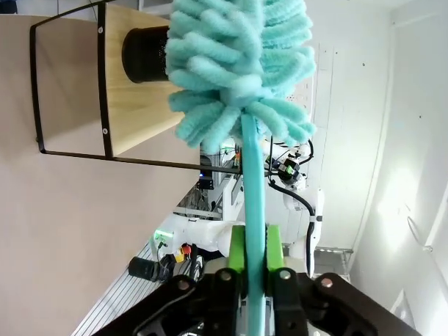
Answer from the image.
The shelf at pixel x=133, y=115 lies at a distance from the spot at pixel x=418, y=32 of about 304.7 cm.
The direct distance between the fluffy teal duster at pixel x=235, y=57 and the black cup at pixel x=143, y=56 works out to 25.0 cm.
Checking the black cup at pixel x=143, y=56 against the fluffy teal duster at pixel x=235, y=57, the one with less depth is the fluffy teal duster.
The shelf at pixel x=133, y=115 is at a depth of 36.3 cm.
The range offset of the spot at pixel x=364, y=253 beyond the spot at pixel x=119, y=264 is 285.7 cm.
